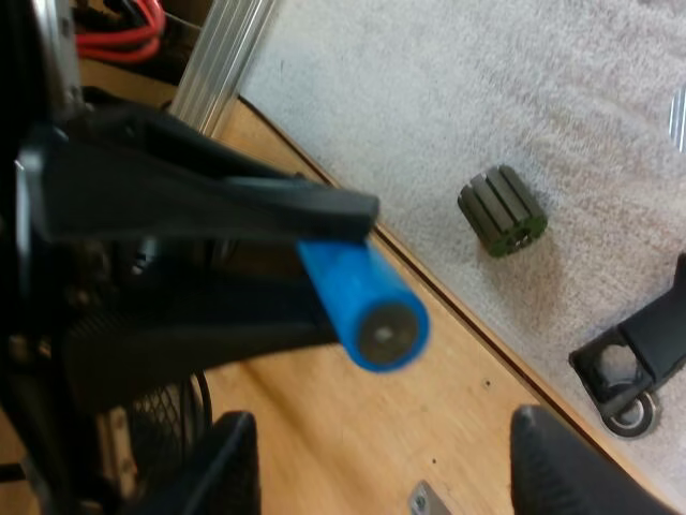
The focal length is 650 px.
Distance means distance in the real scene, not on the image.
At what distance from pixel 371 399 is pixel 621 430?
0.189 metres

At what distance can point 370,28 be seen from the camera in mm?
523

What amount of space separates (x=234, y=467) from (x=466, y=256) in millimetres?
357

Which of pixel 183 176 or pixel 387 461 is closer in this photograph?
pixel 183 176

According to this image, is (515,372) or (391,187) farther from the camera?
(391,187)

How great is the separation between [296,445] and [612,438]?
0.267 m

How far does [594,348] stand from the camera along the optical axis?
358 mm

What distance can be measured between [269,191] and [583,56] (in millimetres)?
302

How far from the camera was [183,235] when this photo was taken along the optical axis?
0.151 m

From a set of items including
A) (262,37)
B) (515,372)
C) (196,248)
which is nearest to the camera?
(196,248)

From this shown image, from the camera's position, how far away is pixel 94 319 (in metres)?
0.164

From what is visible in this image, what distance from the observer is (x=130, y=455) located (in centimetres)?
20.1

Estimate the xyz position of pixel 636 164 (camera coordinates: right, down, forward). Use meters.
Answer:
(0.158, -0.057, 0.365)

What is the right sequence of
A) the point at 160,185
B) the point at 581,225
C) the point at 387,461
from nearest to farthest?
the point at 160,185 < the point at 581,225 < the point at 387,461

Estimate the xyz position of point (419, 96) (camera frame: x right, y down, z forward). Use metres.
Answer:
(0.050, -0.127, 0.481)

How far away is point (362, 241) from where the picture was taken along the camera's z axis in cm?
15.8

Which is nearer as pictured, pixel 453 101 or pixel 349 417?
pixel 453 101

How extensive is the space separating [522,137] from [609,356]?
146 mm

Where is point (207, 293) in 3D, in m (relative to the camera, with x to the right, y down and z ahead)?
(-0.038, 0.007, 0.174)

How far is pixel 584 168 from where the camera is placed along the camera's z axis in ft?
1.267

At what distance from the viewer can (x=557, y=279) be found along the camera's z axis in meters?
0.392

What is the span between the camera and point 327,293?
0.146 m

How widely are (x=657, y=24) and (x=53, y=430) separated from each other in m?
0.358
